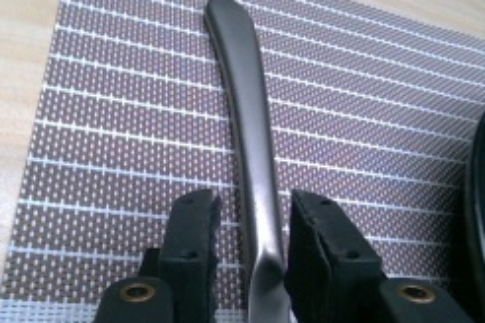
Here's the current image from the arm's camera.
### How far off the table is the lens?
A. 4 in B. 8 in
A

